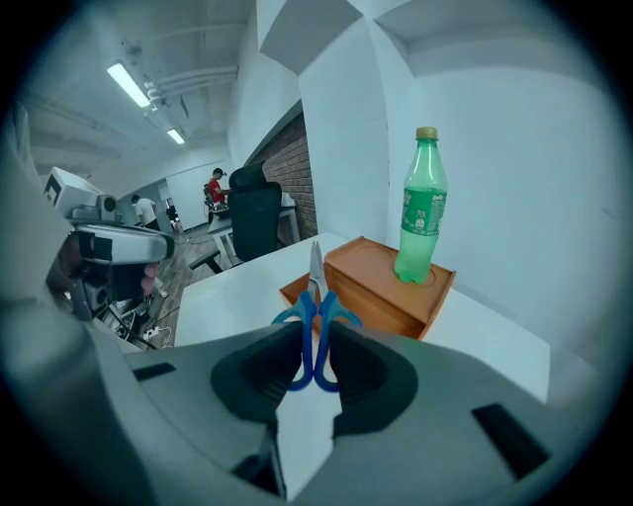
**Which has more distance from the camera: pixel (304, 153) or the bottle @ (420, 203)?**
Pixel (304, 153).

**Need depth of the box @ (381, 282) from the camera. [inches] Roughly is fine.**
10 inches.

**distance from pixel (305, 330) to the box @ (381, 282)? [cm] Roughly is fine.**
19 centimeters.

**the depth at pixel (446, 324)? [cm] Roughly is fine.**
21 centimeters.

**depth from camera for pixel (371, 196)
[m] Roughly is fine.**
0.40 meters.

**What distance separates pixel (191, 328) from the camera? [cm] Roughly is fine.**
27 centimeters.

